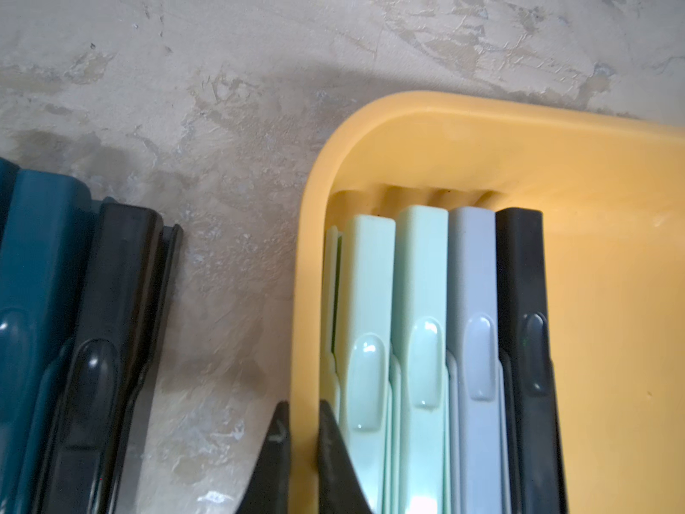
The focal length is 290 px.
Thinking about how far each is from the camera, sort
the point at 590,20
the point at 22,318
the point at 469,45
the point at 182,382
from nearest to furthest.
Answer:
the point at 22,318 → the point at 182,382 → the point at 469,45 → the point at 590,20

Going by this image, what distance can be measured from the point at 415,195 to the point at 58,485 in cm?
18.4

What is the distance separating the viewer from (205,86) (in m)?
0.151

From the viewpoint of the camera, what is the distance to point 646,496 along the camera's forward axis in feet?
0.627

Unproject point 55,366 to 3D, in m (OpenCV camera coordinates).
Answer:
(-0.104, 0.037, 0.093)

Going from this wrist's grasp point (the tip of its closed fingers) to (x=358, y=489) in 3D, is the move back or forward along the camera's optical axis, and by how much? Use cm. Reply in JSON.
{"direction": "back", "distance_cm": 3.2}

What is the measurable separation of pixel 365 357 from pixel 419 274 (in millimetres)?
42

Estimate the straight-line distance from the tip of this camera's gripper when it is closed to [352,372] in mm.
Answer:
31

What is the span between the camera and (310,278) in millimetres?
87

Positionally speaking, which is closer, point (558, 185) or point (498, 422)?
point (498, 422)

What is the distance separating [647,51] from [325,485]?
37.8 centimetres

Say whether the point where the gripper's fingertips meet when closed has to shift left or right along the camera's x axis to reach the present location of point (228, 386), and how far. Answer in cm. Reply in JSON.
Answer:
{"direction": "left", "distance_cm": 4.4}

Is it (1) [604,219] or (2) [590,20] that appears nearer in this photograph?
(1) [604,219]

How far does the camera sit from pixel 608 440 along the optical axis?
0.196 meters

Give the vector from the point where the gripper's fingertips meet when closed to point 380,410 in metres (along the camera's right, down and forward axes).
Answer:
(0.027, 0.012, 0.029)

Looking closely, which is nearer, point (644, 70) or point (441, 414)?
point (441, 414)

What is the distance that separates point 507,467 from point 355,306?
0.301 feet

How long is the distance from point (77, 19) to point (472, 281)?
238mm

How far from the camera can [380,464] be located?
123 mm

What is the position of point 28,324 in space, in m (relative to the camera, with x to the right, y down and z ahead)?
(-0.109, 0.022, 0.088)

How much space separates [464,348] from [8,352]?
17.4 cm

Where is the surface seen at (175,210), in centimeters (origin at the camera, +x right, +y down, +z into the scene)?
(-8.6, -2.2, 13.8)

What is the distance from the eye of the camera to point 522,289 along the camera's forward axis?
149mm

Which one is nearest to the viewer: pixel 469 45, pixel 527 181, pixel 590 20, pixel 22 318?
pixel 22 318

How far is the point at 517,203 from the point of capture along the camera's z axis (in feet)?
0.609

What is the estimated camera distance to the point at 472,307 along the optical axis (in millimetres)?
139

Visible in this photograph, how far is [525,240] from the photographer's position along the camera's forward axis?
0.508 feet
